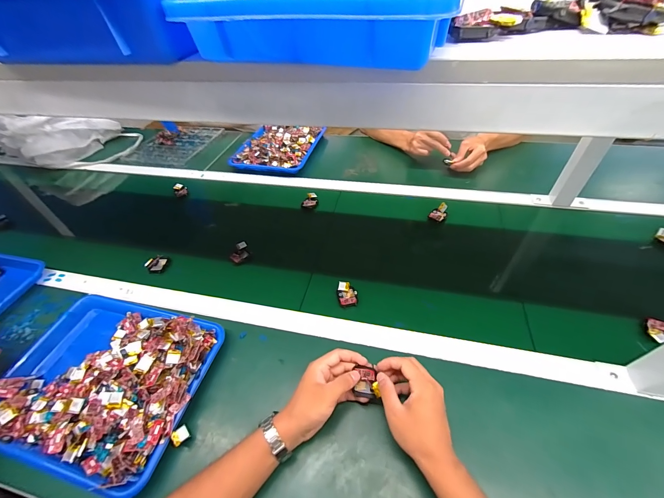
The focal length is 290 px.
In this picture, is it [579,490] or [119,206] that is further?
[119,206]

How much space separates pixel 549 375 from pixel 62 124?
4.740 ft

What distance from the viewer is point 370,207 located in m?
0.758

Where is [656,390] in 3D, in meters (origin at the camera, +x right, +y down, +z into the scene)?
(0.450, 0.196, 0.401)

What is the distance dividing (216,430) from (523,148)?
3.344 ft

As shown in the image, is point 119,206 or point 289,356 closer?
point 289,356

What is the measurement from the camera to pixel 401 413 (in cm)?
35.3

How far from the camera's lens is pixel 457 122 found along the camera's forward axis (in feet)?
0.814

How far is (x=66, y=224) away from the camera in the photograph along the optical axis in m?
1.276

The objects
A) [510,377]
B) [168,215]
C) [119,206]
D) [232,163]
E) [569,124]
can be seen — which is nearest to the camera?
[569,124]

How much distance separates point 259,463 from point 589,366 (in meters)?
0.499

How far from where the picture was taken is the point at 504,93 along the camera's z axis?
0.224m

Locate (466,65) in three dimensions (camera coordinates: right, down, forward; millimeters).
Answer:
(101, -138, 218)

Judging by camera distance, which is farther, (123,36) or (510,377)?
(510,377)

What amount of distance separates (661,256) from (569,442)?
494mm

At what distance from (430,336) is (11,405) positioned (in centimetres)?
70.7

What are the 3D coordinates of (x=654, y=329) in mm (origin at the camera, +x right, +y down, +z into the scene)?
(520, 129, 467)

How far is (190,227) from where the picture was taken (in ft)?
5.588

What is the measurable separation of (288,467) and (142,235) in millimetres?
1610

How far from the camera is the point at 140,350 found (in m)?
0.475

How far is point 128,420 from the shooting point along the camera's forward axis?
399 millimetres

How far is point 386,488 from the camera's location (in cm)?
36.7

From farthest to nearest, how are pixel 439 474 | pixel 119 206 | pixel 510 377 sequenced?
pixel 119 206, pixel 510 377, pixel 439 474
